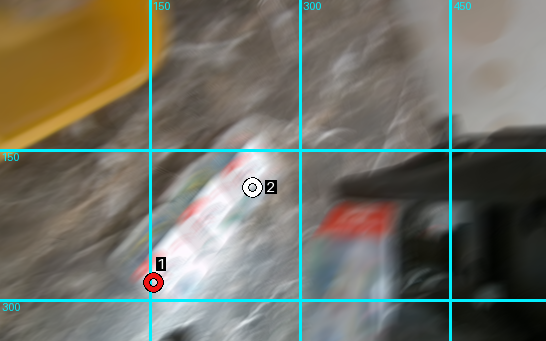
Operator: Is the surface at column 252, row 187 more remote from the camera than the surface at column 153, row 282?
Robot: yep
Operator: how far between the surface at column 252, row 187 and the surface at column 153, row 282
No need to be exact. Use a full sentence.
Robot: The surface at column 252, row 187 and the surface at column 153, row 282 are 12cm apart.
